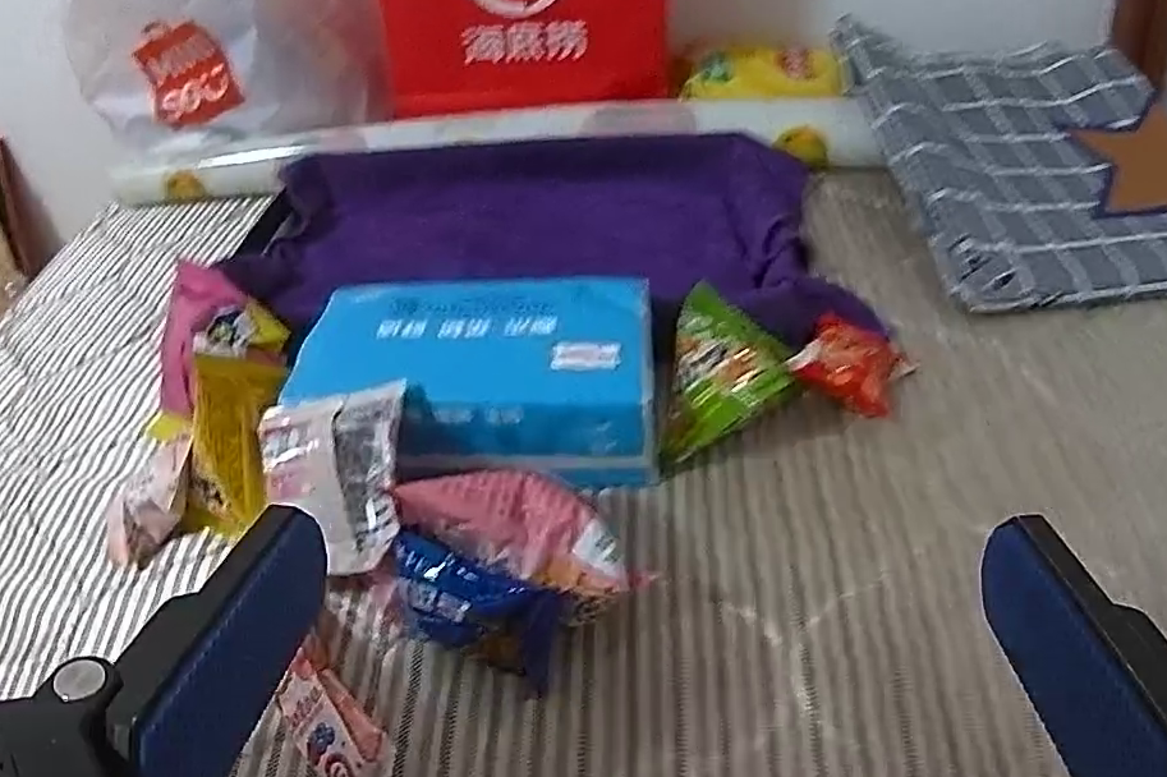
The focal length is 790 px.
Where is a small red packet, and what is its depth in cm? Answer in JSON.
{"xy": [845, 361], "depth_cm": 35.2}
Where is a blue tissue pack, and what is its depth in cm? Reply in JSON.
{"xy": [525, 372], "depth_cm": 30.5}
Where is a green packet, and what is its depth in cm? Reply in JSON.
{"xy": [733, 372], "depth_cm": 32.4}
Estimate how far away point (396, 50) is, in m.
0.581
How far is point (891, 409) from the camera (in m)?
0.363
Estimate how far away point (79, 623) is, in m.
0.254
